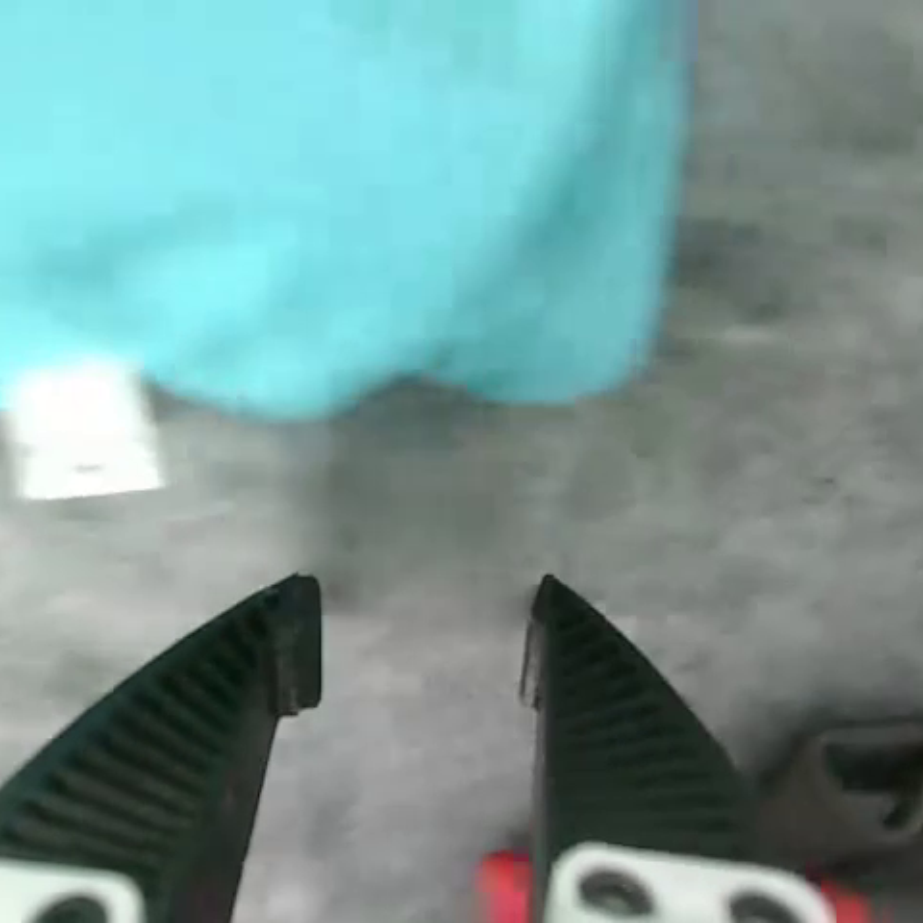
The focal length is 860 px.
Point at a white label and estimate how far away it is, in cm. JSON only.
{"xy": [83, 433], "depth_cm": 11.3}
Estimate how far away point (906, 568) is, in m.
0.121
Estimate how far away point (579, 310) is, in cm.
10.5
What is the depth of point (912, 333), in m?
0.106
